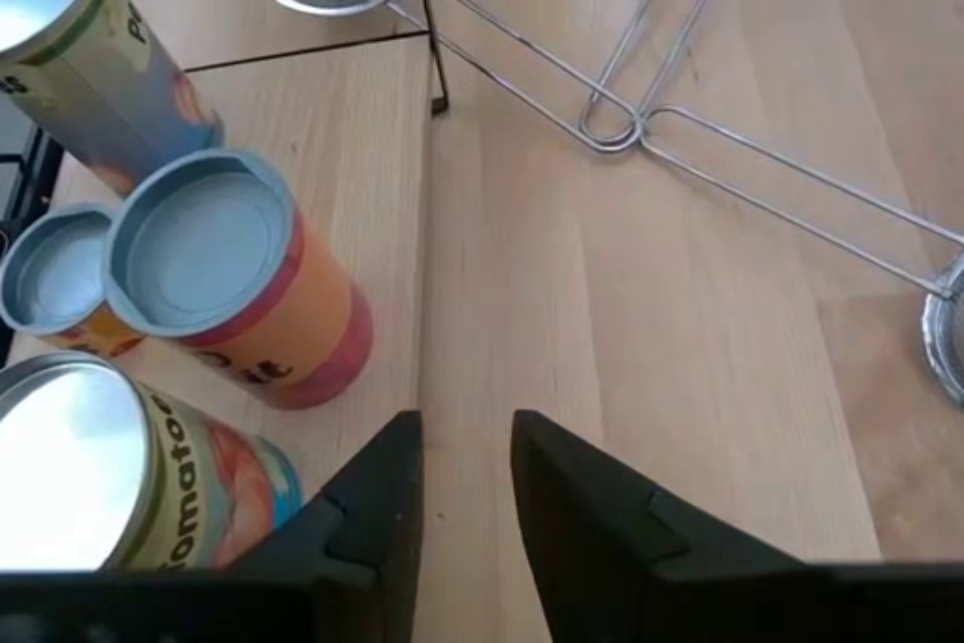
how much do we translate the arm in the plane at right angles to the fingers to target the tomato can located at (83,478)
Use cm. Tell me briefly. Roughly 9.2 centimeters left and 2.8 centimeters down.
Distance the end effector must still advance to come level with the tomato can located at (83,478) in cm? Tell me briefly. About 3.0 centimeters along the axis.
